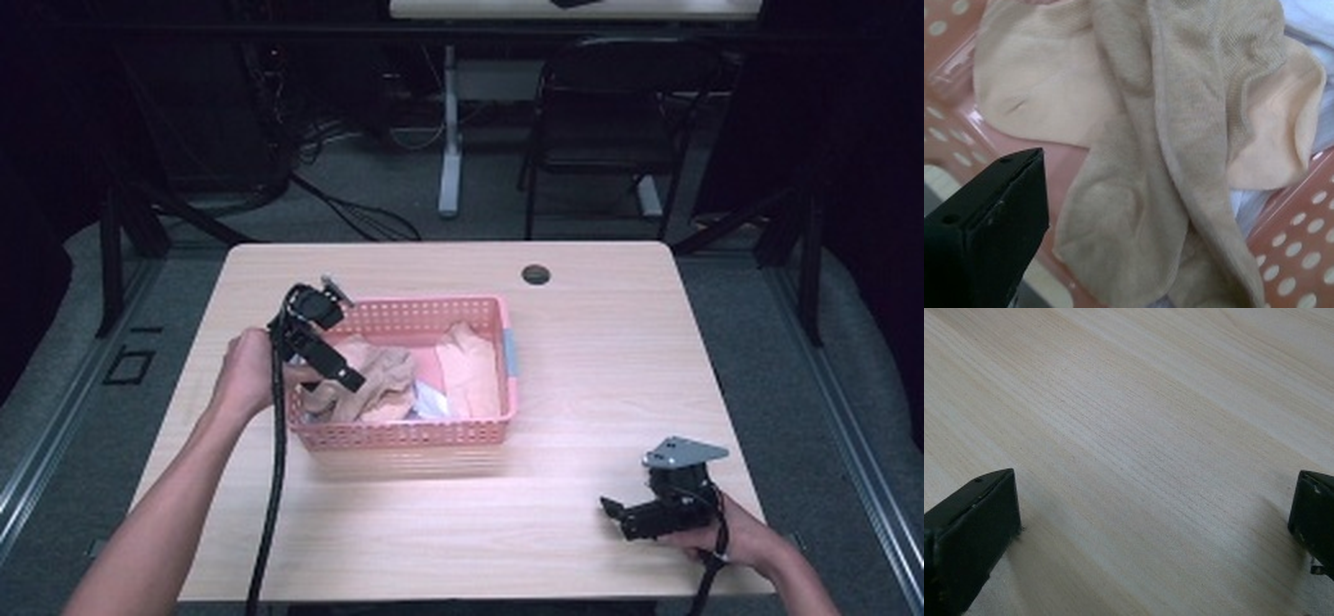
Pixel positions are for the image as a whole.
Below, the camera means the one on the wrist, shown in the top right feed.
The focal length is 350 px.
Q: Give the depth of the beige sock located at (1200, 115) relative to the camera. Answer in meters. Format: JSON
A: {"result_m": 0.150}
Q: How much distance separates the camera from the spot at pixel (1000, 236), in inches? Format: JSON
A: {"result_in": 3.0}
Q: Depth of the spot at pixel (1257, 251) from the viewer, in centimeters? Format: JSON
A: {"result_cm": 17.9}
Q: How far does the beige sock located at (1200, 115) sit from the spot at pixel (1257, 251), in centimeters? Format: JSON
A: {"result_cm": 8.2}
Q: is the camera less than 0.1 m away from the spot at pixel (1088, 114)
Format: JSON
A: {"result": false}
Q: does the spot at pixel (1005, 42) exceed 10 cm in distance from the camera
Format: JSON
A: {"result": true}
